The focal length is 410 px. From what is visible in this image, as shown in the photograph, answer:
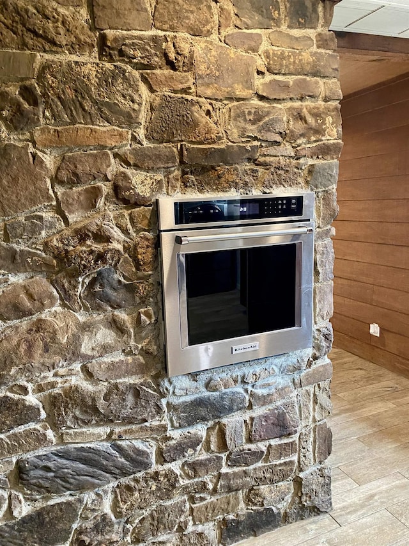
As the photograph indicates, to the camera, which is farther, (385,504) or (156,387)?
(385,504)

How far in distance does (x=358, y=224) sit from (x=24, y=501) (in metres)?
3.23

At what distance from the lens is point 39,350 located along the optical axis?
150 centimetres

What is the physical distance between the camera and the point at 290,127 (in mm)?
1733

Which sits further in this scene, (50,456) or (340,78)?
(340,78)

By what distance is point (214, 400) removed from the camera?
176 cm

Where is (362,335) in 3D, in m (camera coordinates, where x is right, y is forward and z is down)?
(1.44, 3.73, 0.57)

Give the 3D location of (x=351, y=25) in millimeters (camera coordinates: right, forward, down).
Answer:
(803, 2240, -1354)

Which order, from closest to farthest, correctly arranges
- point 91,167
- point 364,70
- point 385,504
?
point 91,167 < point 385,504 < point 364,70

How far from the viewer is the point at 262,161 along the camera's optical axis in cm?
171

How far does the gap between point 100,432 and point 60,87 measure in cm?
128

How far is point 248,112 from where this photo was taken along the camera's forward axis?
65.3 inches

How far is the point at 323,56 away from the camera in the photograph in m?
1.75

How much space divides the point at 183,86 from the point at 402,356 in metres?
2.84

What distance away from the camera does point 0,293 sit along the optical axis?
1.43 metres

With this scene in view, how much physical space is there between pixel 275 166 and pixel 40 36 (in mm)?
984

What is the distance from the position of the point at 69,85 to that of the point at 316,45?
40.8 inches

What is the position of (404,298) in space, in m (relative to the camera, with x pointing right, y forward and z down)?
(1.60, 3.27, 0.20)

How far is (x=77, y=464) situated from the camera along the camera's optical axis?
158 centimetres

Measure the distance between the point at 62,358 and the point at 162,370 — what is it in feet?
1.28

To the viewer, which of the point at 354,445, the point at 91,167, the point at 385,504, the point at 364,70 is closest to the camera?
the point at 91,167

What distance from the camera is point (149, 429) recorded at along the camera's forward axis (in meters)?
1.68

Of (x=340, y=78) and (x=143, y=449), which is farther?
(x=340, y=78)
